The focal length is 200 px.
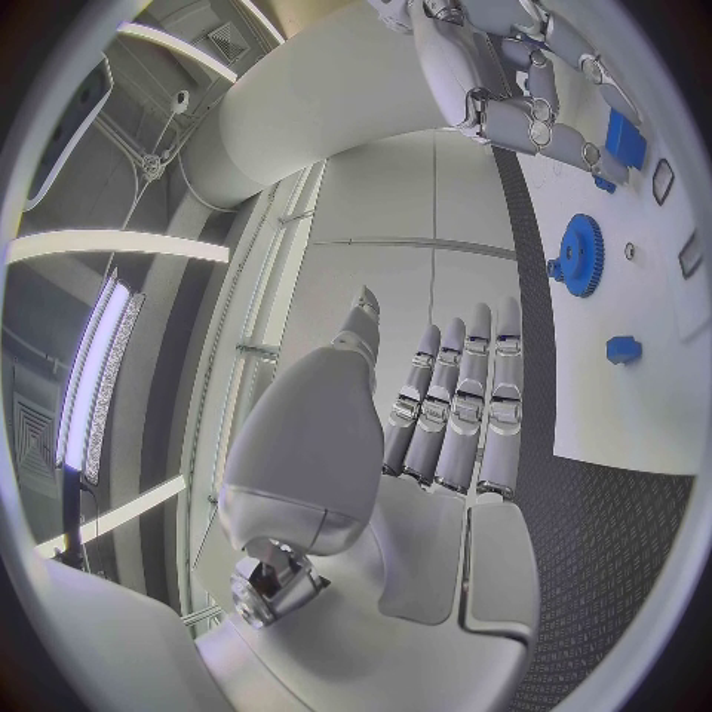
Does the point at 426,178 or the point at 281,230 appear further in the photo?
the point at 281,230

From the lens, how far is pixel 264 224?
1.897m

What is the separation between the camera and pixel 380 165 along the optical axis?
1216 mm

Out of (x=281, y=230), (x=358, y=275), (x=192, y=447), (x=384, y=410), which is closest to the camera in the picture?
(x=384, y=410)

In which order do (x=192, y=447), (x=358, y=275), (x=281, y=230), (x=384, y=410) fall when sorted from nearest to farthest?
(x=384, y=410), (x=358, y=275), (x=192, y=447), (x=281, y=230)

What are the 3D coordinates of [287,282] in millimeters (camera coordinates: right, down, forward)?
(-698, -599, 1816)

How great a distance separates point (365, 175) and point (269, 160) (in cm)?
87.1

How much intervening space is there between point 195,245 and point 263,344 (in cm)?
92.0

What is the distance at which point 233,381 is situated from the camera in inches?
70.42

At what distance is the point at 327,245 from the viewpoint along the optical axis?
1.240 m

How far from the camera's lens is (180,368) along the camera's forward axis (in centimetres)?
154.6

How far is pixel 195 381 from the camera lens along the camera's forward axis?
1467 mm

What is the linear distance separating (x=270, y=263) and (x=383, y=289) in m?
1.503

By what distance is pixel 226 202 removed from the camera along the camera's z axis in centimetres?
165.9

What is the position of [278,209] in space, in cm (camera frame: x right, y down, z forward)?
(-95.4, -141.7, 200.6)

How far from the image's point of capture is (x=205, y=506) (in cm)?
152.5

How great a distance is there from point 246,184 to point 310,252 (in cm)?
111.9

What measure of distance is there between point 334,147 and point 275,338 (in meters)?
1.406

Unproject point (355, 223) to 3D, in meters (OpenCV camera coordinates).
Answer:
(-0.024, -0.712, 1.191)

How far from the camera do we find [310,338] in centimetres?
115.4

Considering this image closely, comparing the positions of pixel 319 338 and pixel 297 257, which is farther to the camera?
pixel 297 257

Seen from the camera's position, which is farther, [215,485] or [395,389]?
[215,485]

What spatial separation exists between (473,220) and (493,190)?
27.1 cm
